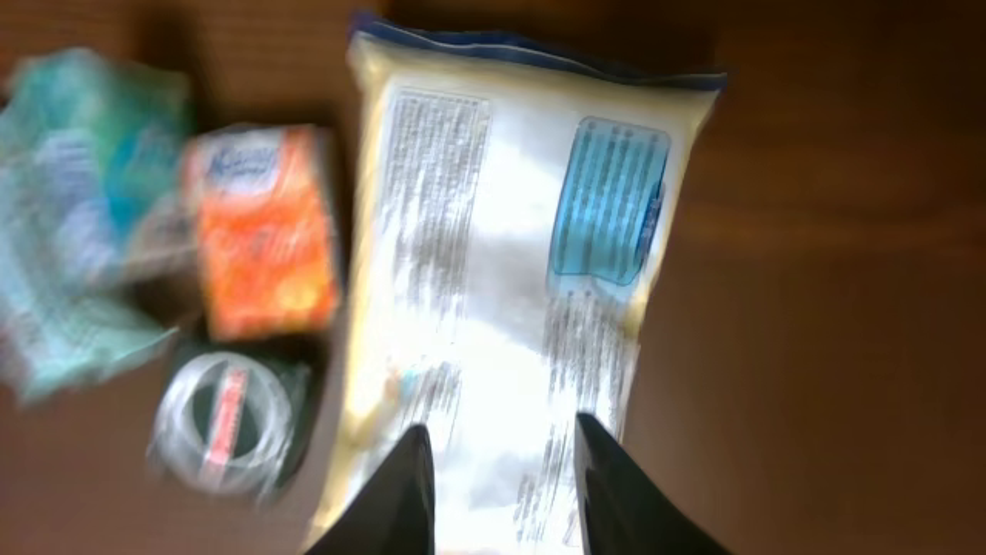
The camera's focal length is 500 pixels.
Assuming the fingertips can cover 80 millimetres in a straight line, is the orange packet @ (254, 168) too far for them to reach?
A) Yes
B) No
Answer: A
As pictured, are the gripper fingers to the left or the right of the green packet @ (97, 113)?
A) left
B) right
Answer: B
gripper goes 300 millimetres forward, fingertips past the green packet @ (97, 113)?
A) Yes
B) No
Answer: A
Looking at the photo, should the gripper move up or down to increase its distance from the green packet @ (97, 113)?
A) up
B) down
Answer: B
